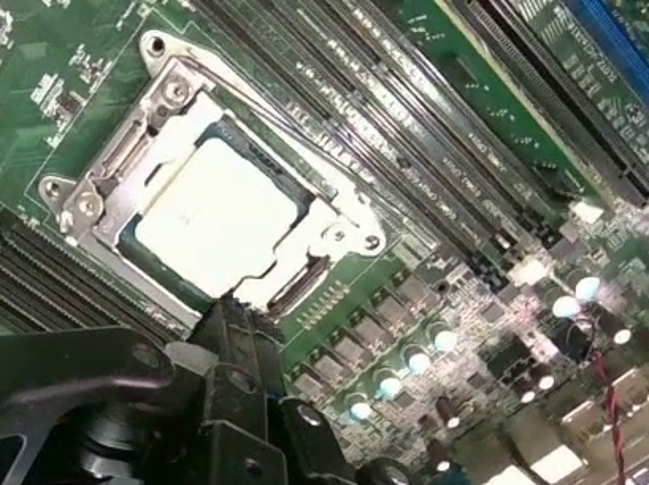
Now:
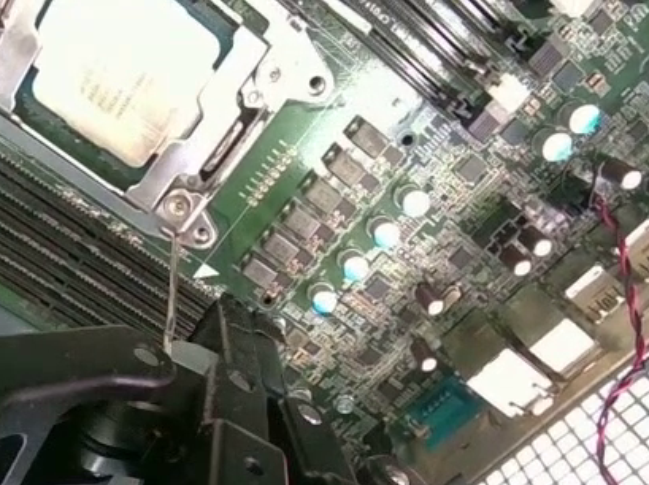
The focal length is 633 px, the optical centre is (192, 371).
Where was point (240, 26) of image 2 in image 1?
[316, 197]
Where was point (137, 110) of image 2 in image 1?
[222, 253]
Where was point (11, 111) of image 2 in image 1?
[114, 246]
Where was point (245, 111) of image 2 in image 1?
[311, 260]
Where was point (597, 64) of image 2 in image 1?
[601, 242]
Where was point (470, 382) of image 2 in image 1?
out of view
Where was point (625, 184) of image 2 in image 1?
[617, 340]
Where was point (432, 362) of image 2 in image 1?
[446, 464]
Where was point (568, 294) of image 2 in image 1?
[564, 419]
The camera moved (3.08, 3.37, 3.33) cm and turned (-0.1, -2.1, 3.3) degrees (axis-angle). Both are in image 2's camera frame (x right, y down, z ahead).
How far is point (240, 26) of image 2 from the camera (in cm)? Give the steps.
Same point in image 1: (316, 197)
Lens distortion: small
Without the rotation = (316, 197) rotated by (0.1, 2.1, -3.3) degrees = (330, 187)
Shift in y = 187 − 26 = 161 px
Pixels from centre = 187 − 371 = -184 px
Depth = (focal length × move down − pixels from centre × move ahead) / shift = (633 × 3.37 − (-184) × 3.33) / 161 = (2133.21 − (-612.72)) / 161 = 2745.93 / 161 = 17.1 cm
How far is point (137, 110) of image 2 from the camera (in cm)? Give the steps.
Same point in image 1: (222, 253)
Lens distortion: small
Without the rotation = (222, 253) rotated by (0.1, 2.1, -3.3) degrees = (238, 249)
Shift in y = 249 − 110 = 139 px
Pixels from centre = 249 − 371 = -122 px
Depth = (focal length × move down − pixels from centre × move ahead) / shift = (633 × 3.37 − (-122) × 3.33) / 139 = (2133.21 − (-406.26)) / 139 = 2539.47 / 139 = 18.3 cm
